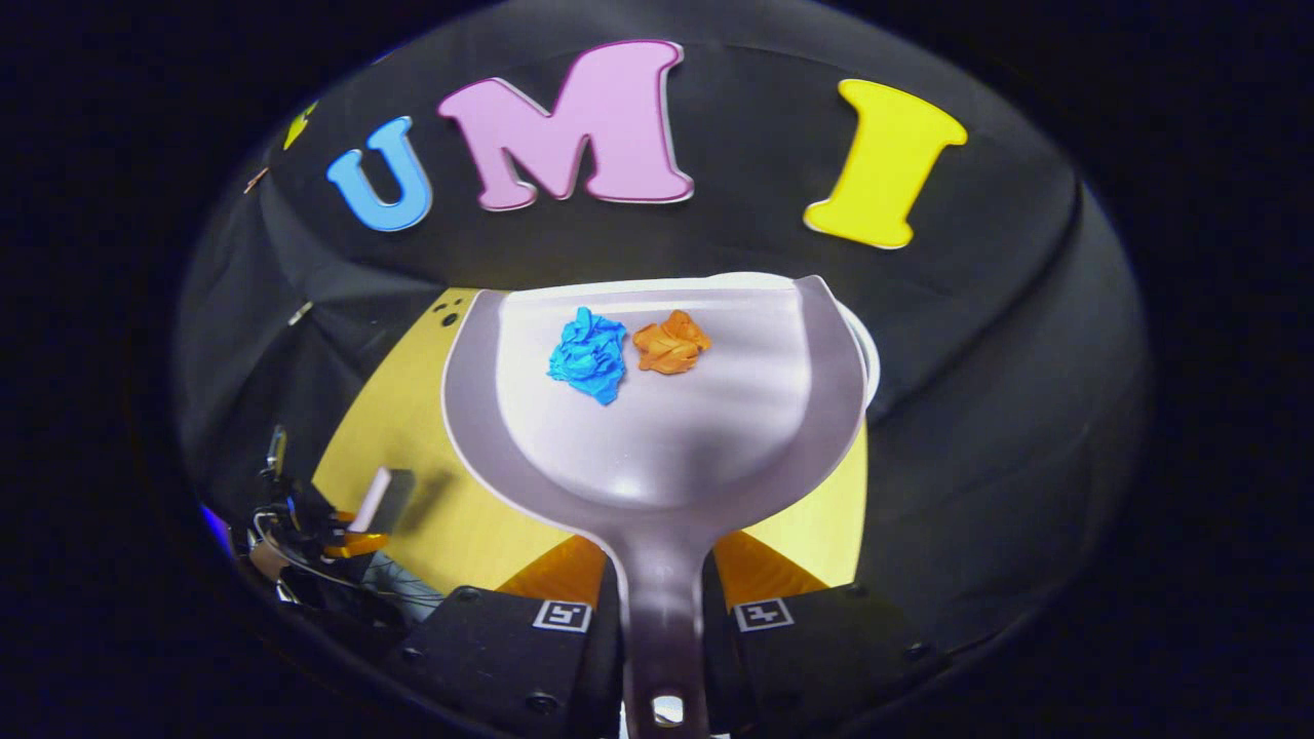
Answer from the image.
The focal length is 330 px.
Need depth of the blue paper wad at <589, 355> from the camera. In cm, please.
17.5 centimetres.
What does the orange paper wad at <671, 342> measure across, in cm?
4.2 centimetres.
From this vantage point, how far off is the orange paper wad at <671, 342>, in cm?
17.8 centimetres.
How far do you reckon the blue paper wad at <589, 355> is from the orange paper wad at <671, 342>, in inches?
1.8 inches.
